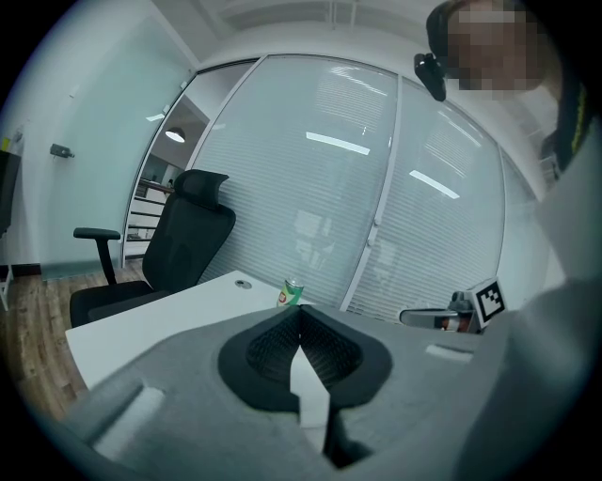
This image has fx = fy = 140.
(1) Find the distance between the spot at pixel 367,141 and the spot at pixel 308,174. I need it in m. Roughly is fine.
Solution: Roughly 0.36 meters.
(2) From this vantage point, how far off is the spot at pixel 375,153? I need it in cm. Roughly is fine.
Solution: Roughly 61 centimeters.
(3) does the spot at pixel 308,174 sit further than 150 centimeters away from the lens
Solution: No.
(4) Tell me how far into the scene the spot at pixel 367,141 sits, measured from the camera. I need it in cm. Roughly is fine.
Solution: Roughly 61 centimeters.
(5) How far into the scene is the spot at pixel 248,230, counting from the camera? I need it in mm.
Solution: Roughly 686 millimeters.
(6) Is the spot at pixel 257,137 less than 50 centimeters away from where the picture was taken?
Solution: No.
